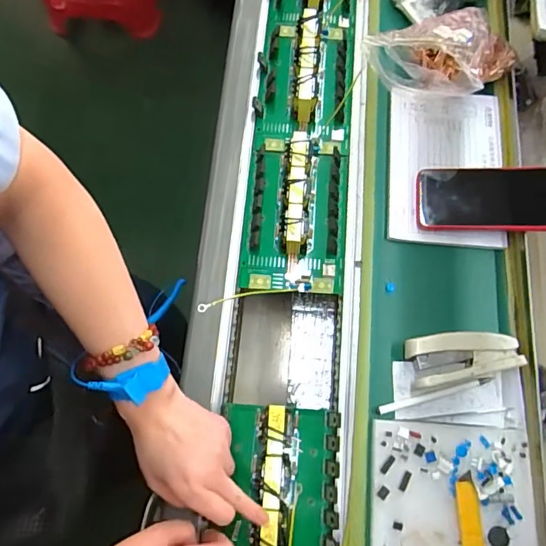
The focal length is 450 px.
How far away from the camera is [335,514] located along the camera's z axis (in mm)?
450

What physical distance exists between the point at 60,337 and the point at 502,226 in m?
0.47

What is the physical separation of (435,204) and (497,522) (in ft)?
1.09

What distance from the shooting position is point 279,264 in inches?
21.32

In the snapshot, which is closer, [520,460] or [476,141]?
[520,460]

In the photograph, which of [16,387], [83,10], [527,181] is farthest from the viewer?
[83,10]

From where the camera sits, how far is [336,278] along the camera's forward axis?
52.9 centimetres

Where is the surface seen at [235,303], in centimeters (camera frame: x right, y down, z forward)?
(-4.4, 3.5, 53.3)

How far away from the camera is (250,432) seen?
0.50m

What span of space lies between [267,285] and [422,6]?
1.442 ft

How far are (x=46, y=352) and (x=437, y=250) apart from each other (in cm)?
42.2

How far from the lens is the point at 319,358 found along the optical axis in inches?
23.87

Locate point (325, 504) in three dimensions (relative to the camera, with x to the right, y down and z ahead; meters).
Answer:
(0.053, 0.232, 0.463)

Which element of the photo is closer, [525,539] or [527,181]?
[525,539]

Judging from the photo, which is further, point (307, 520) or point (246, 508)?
point (307, 520)

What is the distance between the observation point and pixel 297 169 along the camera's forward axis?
20.18 inches

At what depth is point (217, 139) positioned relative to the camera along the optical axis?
0.58m

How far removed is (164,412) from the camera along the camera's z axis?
391 mm

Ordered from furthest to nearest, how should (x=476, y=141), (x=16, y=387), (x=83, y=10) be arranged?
(x=83, y=10), (x=476, y=141), (x=16, y=387)

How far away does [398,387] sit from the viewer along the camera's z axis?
486 millimetres

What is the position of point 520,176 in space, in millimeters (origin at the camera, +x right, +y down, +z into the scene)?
(278, -108, 498)

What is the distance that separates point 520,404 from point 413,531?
170mm

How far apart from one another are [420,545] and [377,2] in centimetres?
65.3
